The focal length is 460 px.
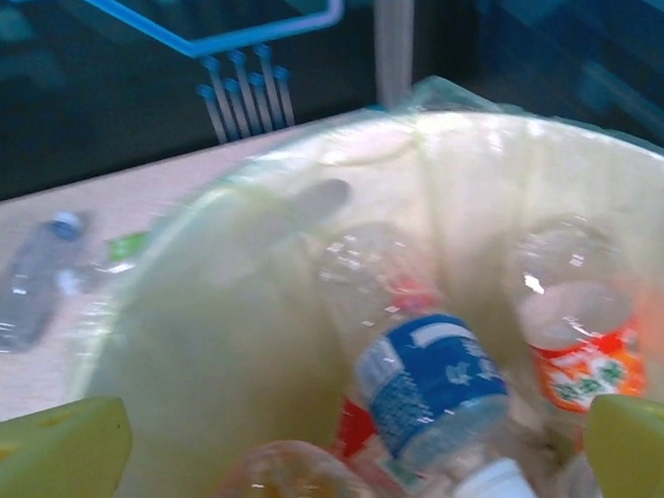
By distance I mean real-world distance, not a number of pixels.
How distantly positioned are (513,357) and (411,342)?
12.7cm

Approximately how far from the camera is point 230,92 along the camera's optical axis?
67.2 centimetres

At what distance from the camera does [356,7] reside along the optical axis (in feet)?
2.079

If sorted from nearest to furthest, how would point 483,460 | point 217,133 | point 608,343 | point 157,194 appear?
point 483,460
point 608,343
point 157,194
point 217,133

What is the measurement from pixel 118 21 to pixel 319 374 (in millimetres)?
511

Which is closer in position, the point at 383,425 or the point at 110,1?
the point at 383,425

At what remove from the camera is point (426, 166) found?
0.792 feet

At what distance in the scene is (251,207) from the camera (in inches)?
8.67

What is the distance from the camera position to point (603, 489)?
0.285 ft

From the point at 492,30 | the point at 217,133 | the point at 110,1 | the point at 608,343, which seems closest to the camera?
the point at 608,343

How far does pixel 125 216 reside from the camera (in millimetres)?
639

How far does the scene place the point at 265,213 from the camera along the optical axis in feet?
0.747

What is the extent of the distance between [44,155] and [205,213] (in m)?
0.586

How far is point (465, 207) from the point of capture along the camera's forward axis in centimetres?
25.8

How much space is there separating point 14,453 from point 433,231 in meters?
0.237

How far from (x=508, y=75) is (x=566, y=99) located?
0.088 meters

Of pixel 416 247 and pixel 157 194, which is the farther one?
pixel 157 194

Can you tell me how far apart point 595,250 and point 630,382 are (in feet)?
0.234

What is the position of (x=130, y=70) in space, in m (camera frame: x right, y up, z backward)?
(-0.265, 0.235, -0.610)

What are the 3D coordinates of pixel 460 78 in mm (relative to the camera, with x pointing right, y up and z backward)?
(155, 205, -546)

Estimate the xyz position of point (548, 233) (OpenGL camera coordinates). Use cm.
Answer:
(11.7, 0.8, -24.5)

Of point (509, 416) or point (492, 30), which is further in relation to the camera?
point (492, 30)

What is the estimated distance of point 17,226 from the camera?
2.121 ft
